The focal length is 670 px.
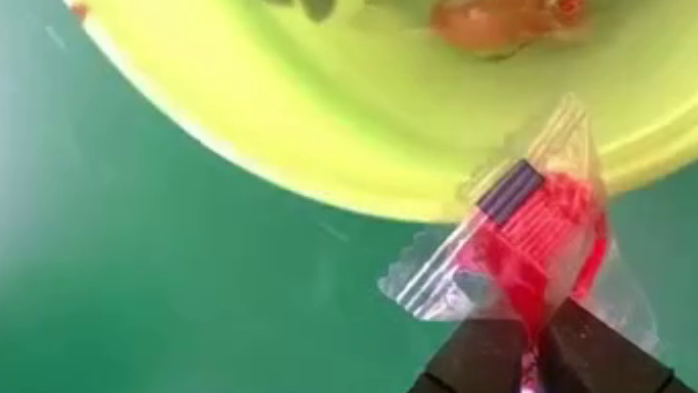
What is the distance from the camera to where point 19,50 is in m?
0.271

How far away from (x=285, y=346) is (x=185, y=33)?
0.526ft

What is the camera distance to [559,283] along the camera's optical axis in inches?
4.03

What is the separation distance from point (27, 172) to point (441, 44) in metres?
0.179

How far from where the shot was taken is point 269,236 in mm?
262

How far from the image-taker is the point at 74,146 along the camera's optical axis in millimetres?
276

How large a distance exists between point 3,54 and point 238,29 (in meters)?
0.154

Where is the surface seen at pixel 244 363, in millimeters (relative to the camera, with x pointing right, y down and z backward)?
(-41, 69, -284)

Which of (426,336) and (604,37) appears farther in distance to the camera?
(426,336)

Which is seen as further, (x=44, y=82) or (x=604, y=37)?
(x=44, y=82)

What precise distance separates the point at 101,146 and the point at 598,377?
0.782 ft

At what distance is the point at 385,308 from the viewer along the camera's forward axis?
0.256 meters

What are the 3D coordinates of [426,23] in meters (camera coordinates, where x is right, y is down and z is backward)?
(0.024, -0.052, -0.201)

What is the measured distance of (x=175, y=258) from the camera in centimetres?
27.8

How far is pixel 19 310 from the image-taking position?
310mm

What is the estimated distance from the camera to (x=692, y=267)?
8.44 inches

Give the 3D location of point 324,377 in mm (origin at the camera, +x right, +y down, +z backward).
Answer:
(-9, 74, -274)

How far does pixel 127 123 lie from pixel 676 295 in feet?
0.694

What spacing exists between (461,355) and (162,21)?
0.318 feet

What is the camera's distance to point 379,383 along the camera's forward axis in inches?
10.52
